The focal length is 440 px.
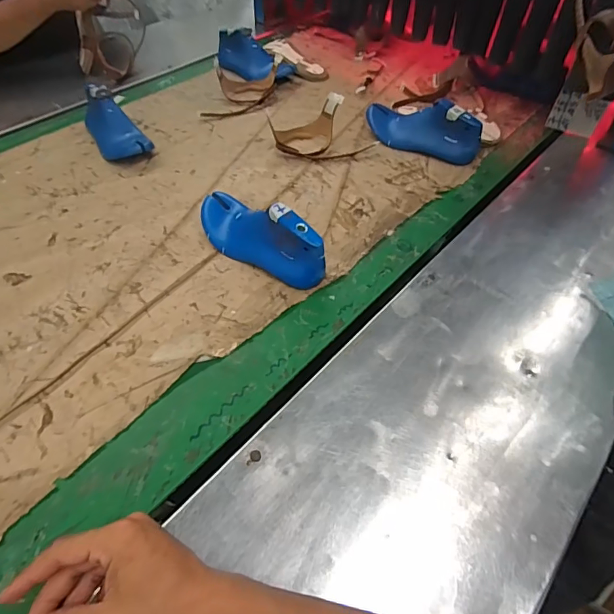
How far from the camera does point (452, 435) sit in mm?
504

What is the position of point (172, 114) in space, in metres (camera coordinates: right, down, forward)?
(-0.285, -0.409, 0.920)

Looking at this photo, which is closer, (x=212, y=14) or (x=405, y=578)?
(x=405, y=578)

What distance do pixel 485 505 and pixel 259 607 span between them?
243mm

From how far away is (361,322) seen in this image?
1.921 ft

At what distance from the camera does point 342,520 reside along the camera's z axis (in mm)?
436

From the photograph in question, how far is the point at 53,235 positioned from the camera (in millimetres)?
676

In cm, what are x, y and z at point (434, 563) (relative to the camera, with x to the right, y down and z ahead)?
(11.7, 23.4, 41.6)

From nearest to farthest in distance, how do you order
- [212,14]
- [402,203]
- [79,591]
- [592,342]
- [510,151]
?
[79,591] < [592,342] < [402,203] < [510,151] < [212,14]

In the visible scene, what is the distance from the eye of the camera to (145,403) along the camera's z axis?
500mm

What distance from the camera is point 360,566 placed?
41.3cm

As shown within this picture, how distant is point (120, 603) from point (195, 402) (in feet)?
0.680

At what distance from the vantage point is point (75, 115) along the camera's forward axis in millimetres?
899

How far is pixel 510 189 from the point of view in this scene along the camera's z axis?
77.8cm

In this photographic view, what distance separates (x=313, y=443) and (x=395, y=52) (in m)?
1.114

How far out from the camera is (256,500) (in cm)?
44.3

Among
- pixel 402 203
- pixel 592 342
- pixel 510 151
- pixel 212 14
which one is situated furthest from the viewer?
pixel 212 14

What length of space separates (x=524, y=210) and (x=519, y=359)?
0.303 m

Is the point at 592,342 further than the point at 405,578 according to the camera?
Yes

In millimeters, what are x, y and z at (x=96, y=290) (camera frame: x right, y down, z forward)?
(-290, -23, 603)

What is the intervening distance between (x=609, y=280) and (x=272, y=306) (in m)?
0.465

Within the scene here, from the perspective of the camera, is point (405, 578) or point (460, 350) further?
point (460, 350)

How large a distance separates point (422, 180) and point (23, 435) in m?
0.704
